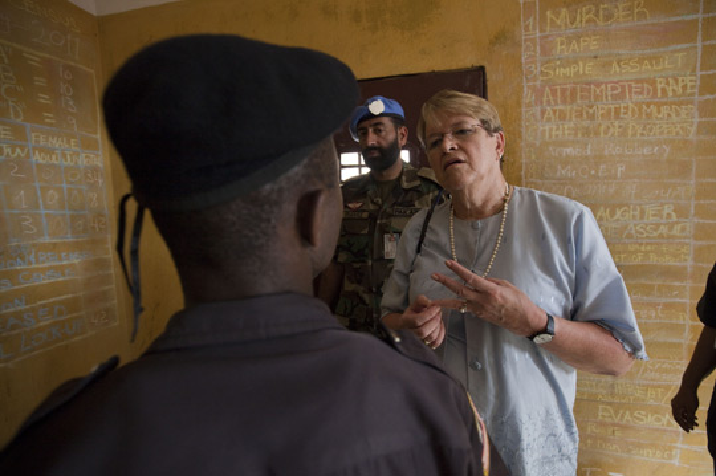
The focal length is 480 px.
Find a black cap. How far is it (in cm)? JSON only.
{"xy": [220, 117], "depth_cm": 48.1}
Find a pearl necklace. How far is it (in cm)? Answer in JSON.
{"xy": [499, 232], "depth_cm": 110.1}
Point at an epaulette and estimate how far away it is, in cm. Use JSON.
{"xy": [69, 391], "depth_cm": 51.5}
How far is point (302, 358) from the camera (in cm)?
50.8
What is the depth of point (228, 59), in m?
0.495
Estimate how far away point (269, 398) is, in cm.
49.1
